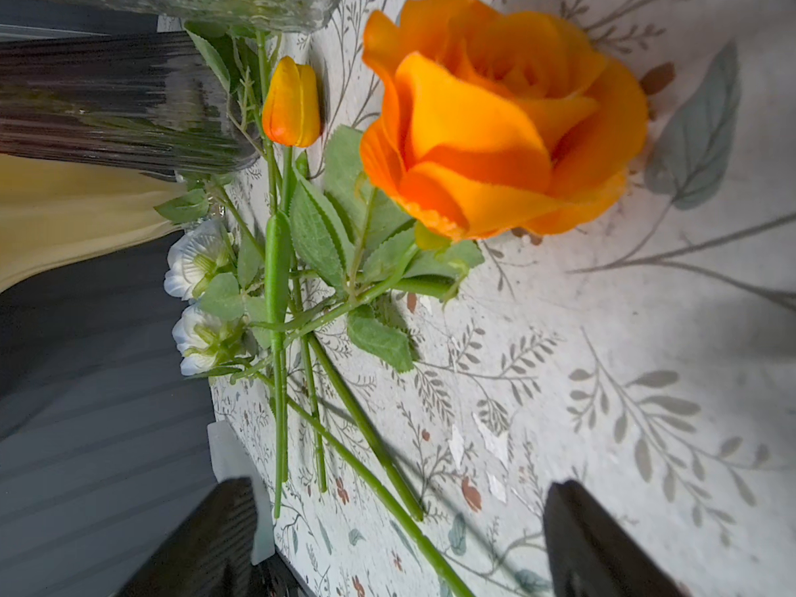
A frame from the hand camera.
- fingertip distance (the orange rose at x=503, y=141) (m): 0.07
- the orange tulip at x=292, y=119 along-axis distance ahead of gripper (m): 0.19
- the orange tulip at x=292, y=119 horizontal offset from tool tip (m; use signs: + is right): -0.06
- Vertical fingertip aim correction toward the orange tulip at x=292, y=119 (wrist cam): up
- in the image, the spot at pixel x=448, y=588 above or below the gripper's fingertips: below
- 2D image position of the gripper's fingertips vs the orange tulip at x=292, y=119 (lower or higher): lower
